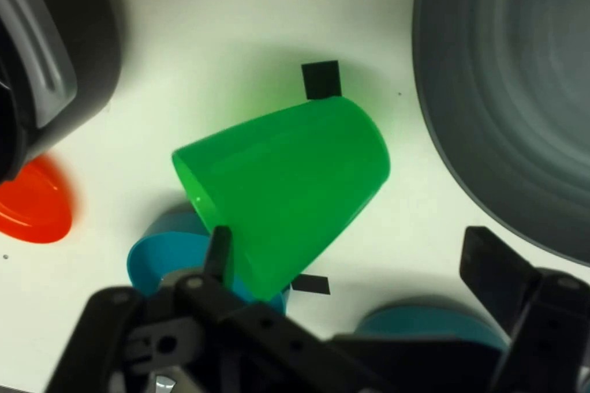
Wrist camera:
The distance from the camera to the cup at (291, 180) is 16.3 cm.
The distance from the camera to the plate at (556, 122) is 19.3 cm.
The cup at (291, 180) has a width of 6.3 cm.
